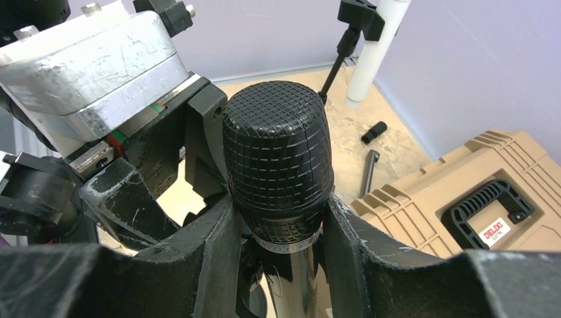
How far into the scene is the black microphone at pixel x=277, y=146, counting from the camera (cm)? About 9.3 cm.
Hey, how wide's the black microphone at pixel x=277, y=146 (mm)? About 39 mm.
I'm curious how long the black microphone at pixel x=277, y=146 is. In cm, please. About 7.5 cm.
